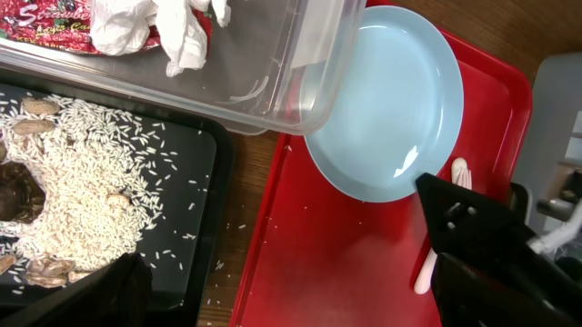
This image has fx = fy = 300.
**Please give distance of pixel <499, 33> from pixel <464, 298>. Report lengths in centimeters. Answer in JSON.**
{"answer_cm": 38.3}

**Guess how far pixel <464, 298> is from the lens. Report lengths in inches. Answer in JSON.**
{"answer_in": 3.1}

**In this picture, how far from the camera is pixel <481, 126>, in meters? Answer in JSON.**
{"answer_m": 0.351}

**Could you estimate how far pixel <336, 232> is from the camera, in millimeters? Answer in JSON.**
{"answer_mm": 308}

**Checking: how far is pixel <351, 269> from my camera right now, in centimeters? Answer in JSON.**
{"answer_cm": 32.0}

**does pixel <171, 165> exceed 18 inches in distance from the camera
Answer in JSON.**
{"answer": false}

